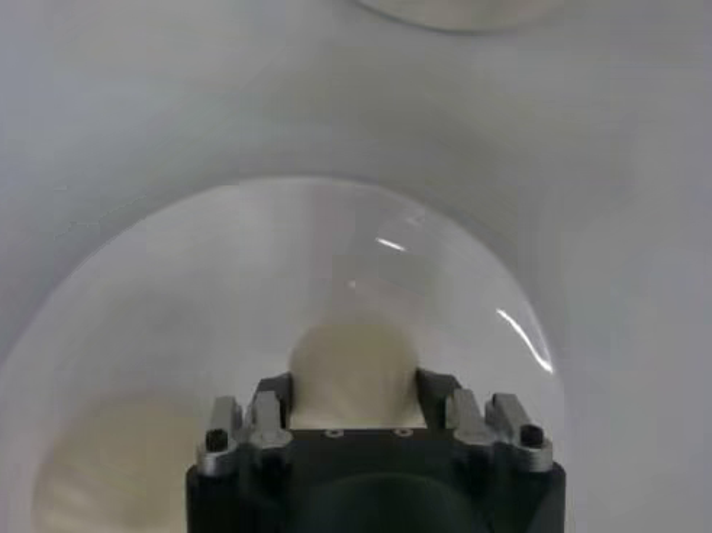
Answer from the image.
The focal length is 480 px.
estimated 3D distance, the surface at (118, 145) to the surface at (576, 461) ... 340 mm
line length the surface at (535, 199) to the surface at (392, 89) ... 114 mm
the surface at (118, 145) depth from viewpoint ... 242 mm
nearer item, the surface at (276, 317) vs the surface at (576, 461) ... the surface at (276, 317)
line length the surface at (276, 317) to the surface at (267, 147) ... 94 mm
